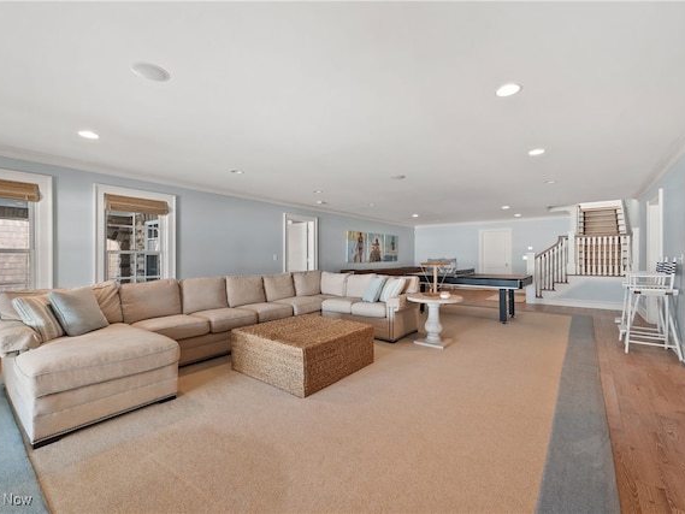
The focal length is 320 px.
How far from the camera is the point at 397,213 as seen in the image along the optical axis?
8230 mm

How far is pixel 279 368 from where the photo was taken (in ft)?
9.18

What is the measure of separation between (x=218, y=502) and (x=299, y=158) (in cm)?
312

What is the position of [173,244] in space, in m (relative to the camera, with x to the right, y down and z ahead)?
(-2.51, -0.18, 4.84)

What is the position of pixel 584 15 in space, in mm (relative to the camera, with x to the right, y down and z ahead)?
(1116, -1115, 1444)

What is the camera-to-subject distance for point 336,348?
2.96m

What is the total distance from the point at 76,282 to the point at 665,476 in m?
5.55

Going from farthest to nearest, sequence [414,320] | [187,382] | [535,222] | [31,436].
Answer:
[535,222] → [414,320] → [187,382] → [31,436]

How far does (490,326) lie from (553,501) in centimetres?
381

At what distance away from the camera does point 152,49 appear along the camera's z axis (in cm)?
174

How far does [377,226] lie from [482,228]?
353cm

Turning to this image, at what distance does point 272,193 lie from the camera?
5611 mm

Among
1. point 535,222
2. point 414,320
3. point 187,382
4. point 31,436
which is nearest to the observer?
point 31,436

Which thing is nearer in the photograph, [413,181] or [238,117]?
[238,117]

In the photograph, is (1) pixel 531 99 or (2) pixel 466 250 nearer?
(1) pixel 531 99

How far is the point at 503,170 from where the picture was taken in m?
4.07

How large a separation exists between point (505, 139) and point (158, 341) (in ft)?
11.5

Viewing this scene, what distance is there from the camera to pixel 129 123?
2730 millimetres

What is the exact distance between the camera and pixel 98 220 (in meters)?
4.15

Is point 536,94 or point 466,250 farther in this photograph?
point 466,250

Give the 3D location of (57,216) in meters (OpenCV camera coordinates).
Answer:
(-3.36, -0.48, 3.86)

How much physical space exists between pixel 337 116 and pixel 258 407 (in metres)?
2.35

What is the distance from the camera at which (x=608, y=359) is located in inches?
135
